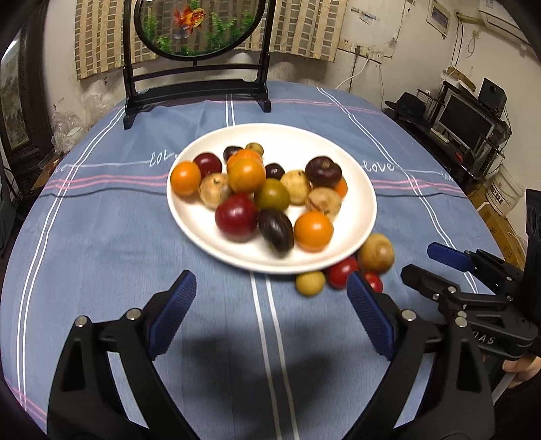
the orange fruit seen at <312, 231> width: 38 mm
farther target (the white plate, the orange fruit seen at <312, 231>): the white plate
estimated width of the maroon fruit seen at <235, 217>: 39 mm
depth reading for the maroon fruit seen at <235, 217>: 184 mm
